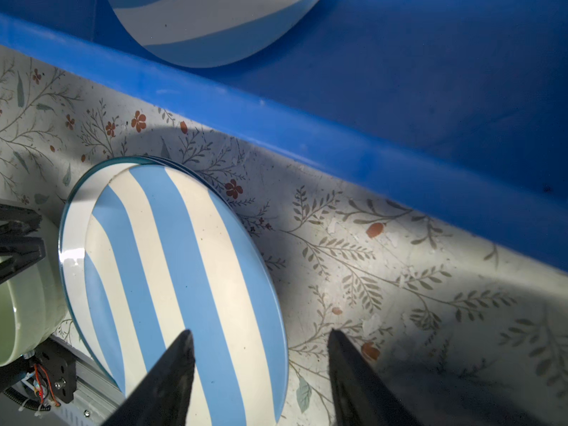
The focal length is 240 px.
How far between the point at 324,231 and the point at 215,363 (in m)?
0.111

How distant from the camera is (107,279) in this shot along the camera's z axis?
19.9cm

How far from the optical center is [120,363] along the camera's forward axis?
0.205m

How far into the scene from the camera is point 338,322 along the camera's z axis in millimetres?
175

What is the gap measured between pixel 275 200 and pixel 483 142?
117mm

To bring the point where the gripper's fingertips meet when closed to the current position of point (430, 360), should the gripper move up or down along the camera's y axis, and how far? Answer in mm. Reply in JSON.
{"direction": "down", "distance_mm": 38}

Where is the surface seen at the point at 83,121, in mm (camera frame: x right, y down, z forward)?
(-195, -84, 214)

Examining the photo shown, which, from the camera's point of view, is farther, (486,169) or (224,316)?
(224,316)

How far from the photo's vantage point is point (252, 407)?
0.487ft

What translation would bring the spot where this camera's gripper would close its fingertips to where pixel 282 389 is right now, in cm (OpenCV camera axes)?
(0.8, 4.2, 3.8)

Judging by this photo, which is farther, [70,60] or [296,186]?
[296,186]

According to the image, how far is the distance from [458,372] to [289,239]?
0.415ft

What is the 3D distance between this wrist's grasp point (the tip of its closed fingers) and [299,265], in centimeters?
8.4

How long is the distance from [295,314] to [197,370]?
8.0 centimetres

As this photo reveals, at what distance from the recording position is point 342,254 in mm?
165

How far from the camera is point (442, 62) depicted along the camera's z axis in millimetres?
127

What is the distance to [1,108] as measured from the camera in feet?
0.815

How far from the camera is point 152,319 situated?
0.182 m

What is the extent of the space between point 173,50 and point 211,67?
0.093 feet

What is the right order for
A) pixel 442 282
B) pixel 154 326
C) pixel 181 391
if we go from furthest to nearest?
pixel 154 326, pixel 442 282, pixel 181 391

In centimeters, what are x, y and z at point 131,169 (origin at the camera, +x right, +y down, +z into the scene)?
(-10.7, -2.9, 15.9)

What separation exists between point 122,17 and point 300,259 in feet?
0.694

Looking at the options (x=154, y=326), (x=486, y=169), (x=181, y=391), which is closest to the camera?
(x=181, y=391)

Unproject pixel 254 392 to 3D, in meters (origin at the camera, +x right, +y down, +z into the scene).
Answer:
(-0.019, 0.103, 0.147)

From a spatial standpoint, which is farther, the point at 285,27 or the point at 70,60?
the point at 285,27

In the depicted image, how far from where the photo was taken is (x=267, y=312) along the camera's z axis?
0.133m

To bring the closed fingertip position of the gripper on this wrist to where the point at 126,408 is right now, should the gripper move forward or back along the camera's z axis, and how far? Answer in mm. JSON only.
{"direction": "back", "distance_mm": 38}
